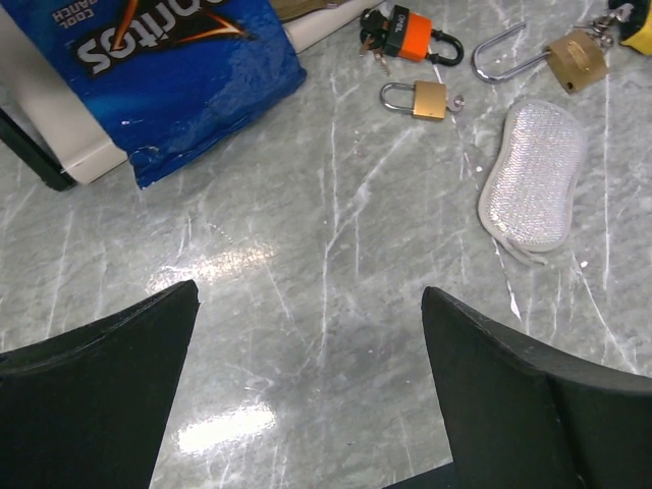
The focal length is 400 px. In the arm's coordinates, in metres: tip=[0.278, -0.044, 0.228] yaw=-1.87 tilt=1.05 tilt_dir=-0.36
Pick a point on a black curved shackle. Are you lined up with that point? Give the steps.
Black curved shackle: at (435, 58)
Going straight down, the gripper lands at: (295, 305)
Error right in the picture ~ 0.135 m
Error up in the picture ~ 0.248 m
Picture right, in the arm's axes = (cos(yaw), sin(yaw)) = (cos(-1.87), sin(-1.87)) = (-0.295, -0.956)
Picture up, in the arm's axes = (-sin(yaw), cos(yaw)) = (0.956, -0.295)
Move = error right * picture right + error up * picture up = 0.135 * (-0.295, -0.956) + 0.248 * (0.956, -0.295) = (0.197, -0.202) m
Target = tip + move = (0.278, -0.044) + (0.197, -0.202) = (0.475, -0.246) m
Length of the move = sqrt(0.197**2 + (-0.202)**2) = 0.282 m
Lined up (within 0.02 m)? 0.282 >= 0.02, so no
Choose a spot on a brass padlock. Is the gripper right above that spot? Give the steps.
Brass padlock: at (431, 102)
Going straight down, the gripper lands at: (295, 305)
Error right in the picture ~ 0.127 m
Error up in the picture ~ 0.197 m
Picture right, in the arm's axes = (cos(yaw), sin(yaw)) = (cos(-1.87), sin(-1.87)) = (-0.295, -0.956)
Picture up, in the arm's axes = (-sin(yaw), cos(yaw)) = (0.956, -0.295)
Move = error right * picture right + error up * picture up = 0.127 * (-0.295, -0.956) + 0.197 * (0.956, -0.295) = (0.151, -0.180) m
Target = tip + move = (0.278, -0.044) + (0.151, -0.180) = (0.429, -0.224) m
Length of the move = sqrt(0.151**2 + (-0.180)**2) = 0.235 m
Lined up (within 0.02 m)? 0.235 >= 0.02, so no
